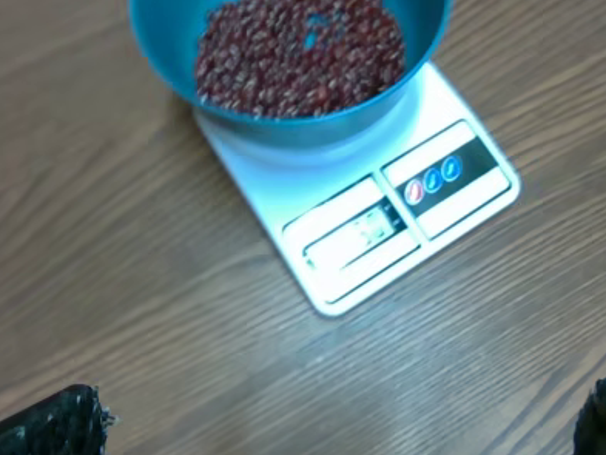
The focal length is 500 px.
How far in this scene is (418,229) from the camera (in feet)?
1.003

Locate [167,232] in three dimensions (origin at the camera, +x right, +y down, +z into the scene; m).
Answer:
(-0.088, 0.003, 0.336)

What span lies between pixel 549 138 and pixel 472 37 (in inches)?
3.81

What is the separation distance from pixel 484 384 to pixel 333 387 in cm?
9.0

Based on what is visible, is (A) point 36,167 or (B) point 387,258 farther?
(A) point 36,167

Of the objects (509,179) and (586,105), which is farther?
(586,105)

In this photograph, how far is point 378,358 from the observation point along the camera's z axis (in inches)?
11.74

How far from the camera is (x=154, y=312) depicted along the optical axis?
1.048 ft

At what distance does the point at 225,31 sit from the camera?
1.064ft

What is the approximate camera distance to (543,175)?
327 millimetres

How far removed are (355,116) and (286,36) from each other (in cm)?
10.7

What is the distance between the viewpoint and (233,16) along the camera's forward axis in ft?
1.075

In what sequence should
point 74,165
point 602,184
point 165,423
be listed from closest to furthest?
point 165,423
point 602,184
point 74,165

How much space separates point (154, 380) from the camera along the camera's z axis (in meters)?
0.306

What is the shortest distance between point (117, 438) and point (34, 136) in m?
0.215

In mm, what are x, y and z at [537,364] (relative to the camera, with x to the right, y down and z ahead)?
(142, 83, 289)

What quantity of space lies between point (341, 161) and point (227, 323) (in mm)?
123

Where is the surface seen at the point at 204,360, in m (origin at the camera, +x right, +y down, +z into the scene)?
(-0.059, 0.080, 0.307)

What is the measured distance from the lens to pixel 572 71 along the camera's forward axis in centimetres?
35.1

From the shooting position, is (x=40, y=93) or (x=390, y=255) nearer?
(x=390, y=255)

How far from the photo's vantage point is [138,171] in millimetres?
352

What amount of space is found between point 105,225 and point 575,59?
0.353 m

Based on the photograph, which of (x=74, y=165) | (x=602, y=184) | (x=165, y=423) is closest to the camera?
(x=165, y=423)
